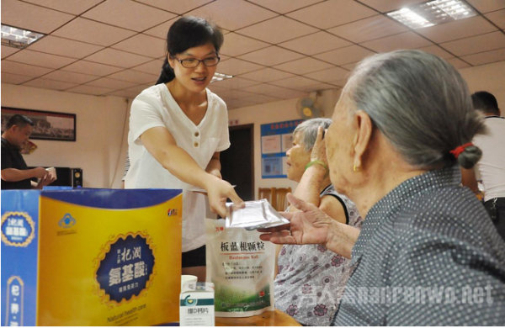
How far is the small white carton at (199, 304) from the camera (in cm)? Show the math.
Edges: (196, 282), (196, 326)
Actual size ≈ 8.4 cm
Size in pixels = 326 - 282 = 44 px
Focal length ≈ 390 px
Distance from the camera = focal length · actual size / size in pixels = 390 · 8.4 / 44 = 74.5 cm
